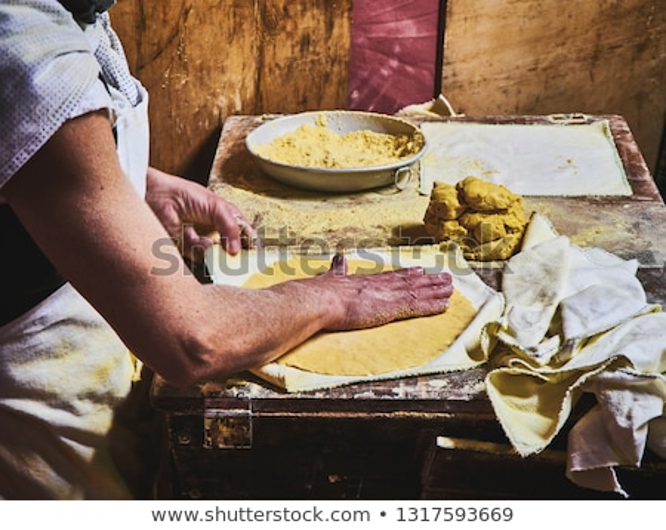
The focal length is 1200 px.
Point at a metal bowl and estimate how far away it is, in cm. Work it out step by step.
Pixel: (338, 173)
Endpoints: (247, 148), (421, 156)
Size in pixels = √((421 - 247)² + (156 - 148)²) = 174 px
Physical size ≈ 28.0 cm
Depth = focal length · physical size / size in pixels = 1200 · 28.0 / 174 = 193.1 cm
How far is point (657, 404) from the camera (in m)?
1.420
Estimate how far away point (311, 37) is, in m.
2.202
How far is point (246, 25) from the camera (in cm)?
215.7
